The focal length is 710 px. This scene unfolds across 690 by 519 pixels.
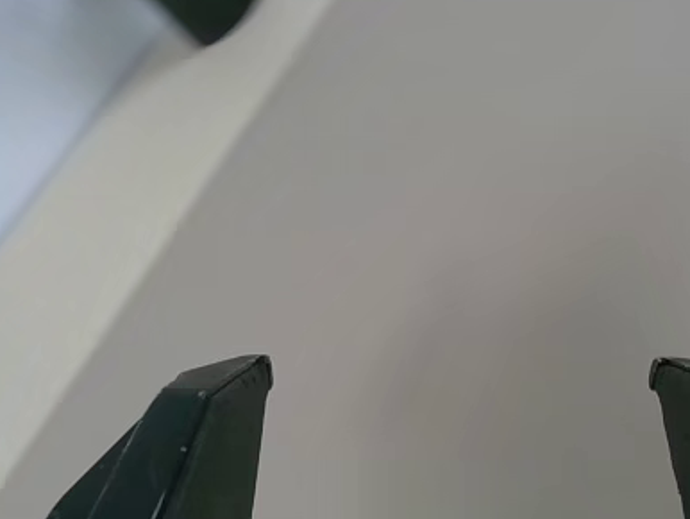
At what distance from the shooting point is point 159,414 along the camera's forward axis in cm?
7.5

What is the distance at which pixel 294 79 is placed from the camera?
1.375ft

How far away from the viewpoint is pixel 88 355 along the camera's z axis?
364 millimetres

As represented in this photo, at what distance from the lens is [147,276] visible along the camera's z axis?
0.380 metres

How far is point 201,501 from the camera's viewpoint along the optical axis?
0.228 ft

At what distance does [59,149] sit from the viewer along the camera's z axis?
48.8 cm

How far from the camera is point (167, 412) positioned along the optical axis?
0.075 meters
